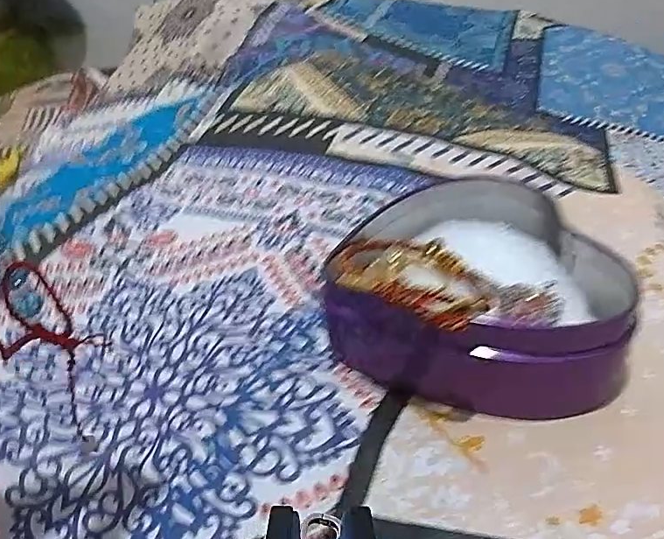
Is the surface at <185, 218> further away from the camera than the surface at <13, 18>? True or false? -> False.
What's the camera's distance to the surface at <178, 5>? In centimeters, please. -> I'd say 63.5 cm.
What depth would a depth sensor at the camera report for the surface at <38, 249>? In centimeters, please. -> I'd say 22.3 cm.
